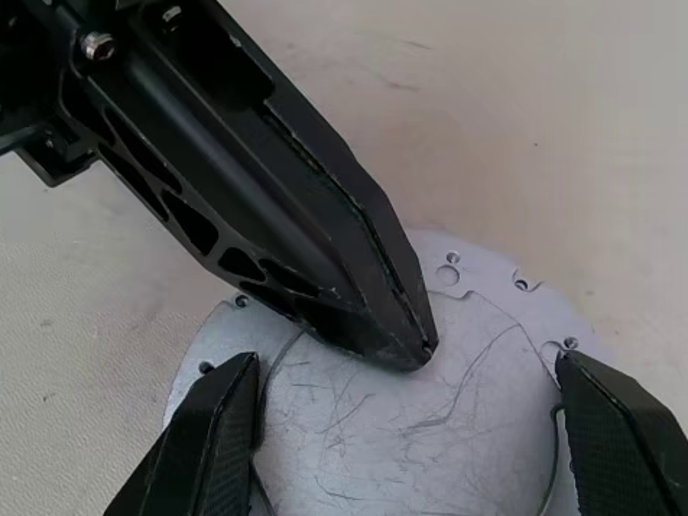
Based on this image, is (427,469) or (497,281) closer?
(427,469)

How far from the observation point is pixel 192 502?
66 mm

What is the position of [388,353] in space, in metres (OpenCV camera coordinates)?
(0.007, 0.015, 0.091)

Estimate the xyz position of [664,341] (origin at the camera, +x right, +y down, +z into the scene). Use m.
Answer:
(0.086, 0.022, 0.150)

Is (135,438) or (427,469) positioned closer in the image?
(427,469)

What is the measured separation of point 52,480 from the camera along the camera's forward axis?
0.398ft

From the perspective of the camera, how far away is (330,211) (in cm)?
8.8

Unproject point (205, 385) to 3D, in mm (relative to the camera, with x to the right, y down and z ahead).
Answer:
(-22, 20, 90)

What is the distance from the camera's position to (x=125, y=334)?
0.139m

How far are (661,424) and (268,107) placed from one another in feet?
0.243

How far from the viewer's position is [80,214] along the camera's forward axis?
0.500ft

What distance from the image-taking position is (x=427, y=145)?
0.175 meters

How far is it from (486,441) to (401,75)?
131 millimetres

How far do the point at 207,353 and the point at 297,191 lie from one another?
1.57 inches

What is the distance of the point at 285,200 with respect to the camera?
0.275 ft

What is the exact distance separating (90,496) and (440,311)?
0.085 metres

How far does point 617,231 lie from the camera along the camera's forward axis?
6.55 inches

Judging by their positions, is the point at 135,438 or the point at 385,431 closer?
the point at 385,431

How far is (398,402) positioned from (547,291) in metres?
0.041

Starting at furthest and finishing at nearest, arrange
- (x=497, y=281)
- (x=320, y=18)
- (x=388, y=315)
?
(x=320, y=18)
(x=497, y=281)
(x=388, y=315)

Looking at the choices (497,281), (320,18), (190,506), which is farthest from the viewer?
(320,18)

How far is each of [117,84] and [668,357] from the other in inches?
5.70

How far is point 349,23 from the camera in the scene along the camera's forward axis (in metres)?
0.199
